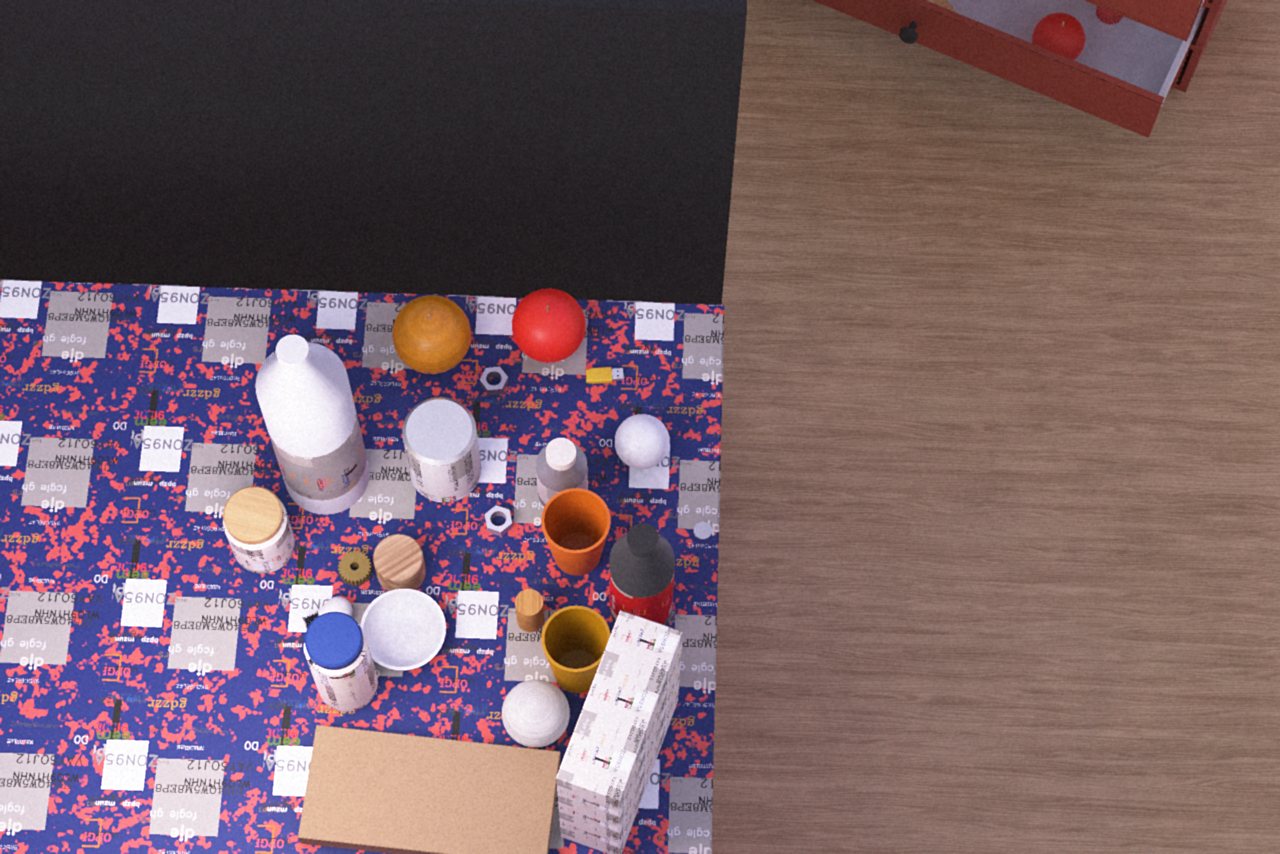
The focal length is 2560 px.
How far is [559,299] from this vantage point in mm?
2662

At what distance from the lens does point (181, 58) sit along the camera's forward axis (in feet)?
9.056

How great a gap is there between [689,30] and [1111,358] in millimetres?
1151

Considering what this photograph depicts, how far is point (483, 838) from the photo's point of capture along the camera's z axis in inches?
97.74

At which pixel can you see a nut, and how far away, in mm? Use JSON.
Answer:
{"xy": [495, 513], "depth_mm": 2632}

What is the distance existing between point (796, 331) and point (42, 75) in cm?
121.4

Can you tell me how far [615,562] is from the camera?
246.2cm

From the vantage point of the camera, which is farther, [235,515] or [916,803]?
[916,803]

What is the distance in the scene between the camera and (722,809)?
3339 millimetres

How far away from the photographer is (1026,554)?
11.418 feet

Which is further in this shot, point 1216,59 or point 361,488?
point 1216,59

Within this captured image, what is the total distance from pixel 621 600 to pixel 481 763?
0.691 feet

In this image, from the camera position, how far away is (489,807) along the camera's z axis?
2.495 m

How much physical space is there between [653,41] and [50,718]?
3.053ft

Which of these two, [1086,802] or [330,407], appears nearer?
[330,407]

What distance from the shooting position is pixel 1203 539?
11.453 feet

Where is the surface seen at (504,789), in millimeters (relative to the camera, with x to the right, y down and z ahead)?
(-132, 354, 2502)

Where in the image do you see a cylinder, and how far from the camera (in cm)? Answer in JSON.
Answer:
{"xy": [529, 610], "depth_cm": 254.5}

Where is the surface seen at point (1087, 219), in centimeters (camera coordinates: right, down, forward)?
(64.3, -29.8, 368.1)
